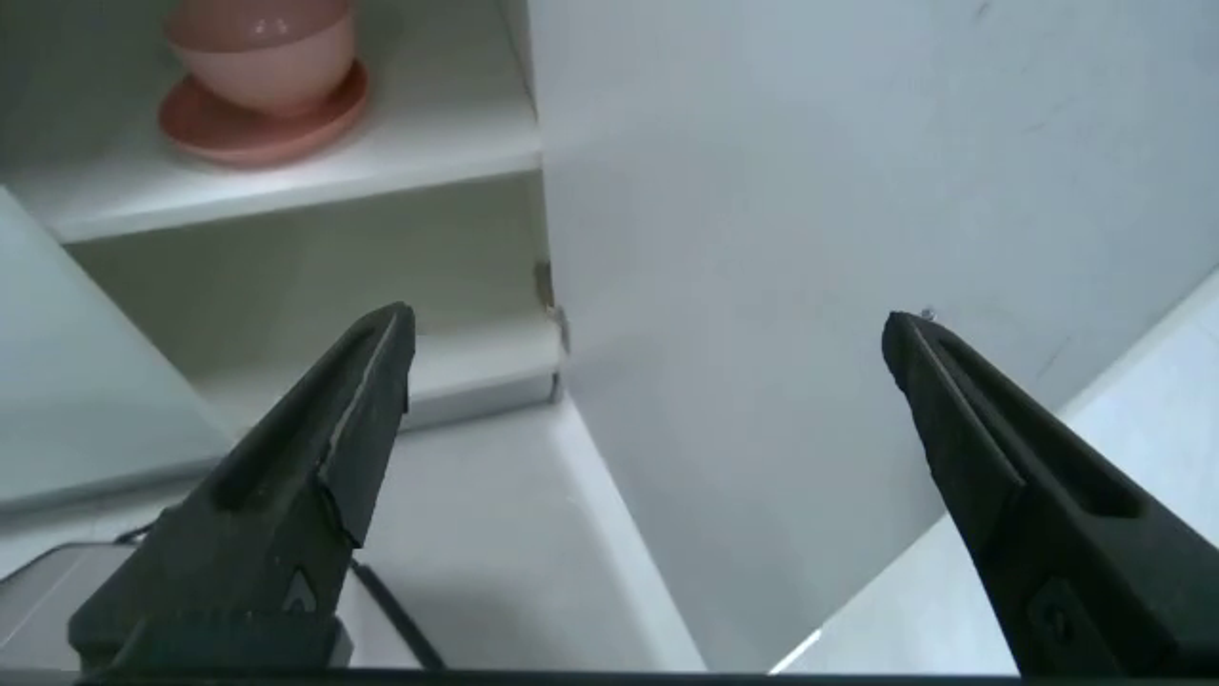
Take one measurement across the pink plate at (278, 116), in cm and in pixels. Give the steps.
Real size ~ 15.8 cm
Opposite edges: (161, 127), (362, 109)
Size in pixels = sqrt((362 - 161)**2 + (127 - 109)**2) = 202 px
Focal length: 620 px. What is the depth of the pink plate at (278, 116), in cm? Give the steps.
Depth = focal length * real size / size in pixels = 620 * 15.8 / 202 = 48.5 cm
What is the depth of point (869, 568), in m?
0.263
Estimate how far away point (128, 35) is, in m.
0.601
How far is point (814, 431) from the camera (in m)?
0.277
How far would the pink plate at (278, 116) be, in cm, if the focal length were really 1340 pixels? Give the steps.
Depth = focal length * real size / size in pixels = 1340 * 15.8 / 202 = 104.8 cm
